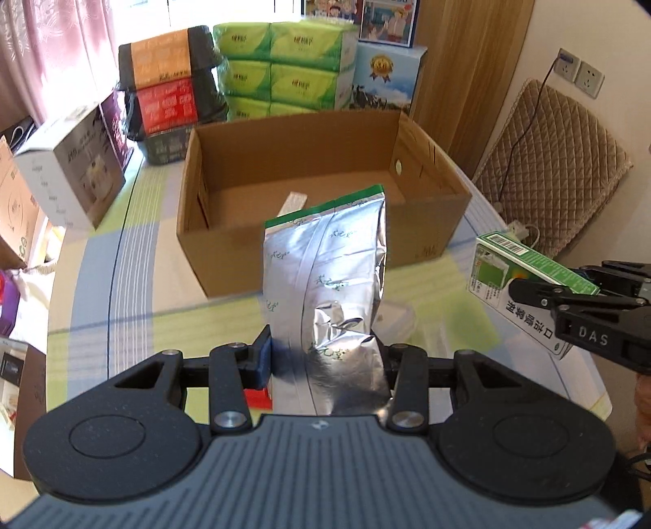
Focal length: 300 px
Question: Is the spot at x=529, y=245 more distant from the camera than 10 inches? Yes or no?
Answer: Yes.

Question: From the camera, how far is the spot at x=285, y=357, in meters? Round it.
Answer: 0.12 meters.

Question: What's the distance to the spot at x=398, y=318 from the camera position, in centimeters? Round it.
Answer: 32 centimeters.

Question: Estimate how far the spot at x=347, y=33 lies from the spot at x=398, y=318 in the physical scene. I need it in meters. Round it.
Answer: 0.44 meters.

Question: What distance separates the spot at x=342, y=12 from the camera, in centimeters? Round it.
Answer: 44 centimeters.

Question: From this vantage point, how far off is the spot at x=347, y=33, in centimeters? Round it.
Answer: 39 centimeters.

